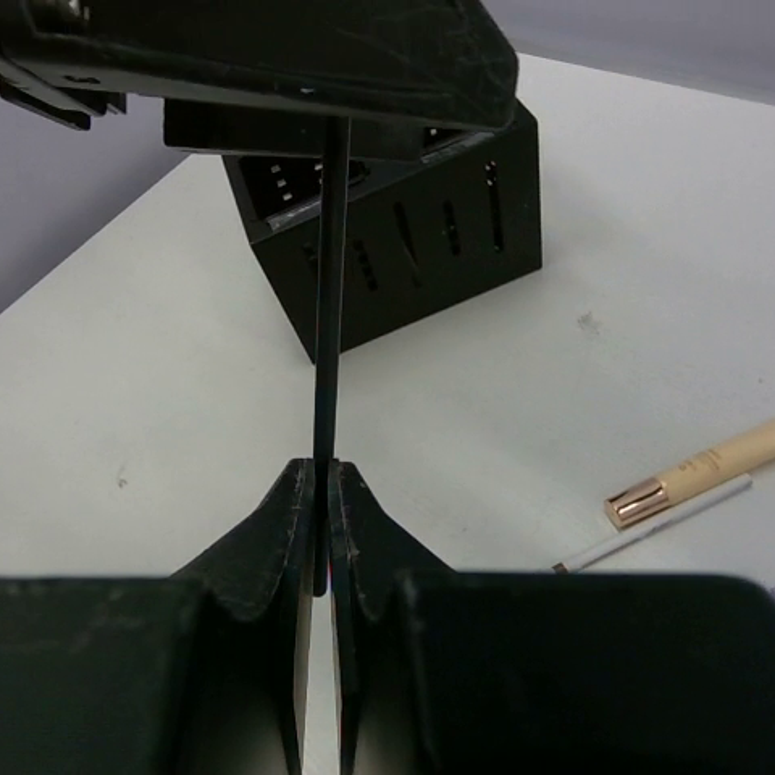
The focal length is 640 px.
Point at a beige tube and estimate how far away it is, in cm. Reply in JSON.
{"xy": [754, 448], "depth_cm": 34.5}
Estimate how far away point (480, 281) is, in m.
0.467
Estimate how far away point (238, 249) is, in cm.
59.2
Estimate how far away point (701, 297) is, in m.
0.422
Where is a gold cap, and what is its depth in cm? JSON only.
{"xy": [640, 501], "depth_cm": 34.8}
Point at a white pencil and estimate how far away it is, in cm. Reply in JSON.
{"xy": [698, 504], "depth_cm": 34.5}
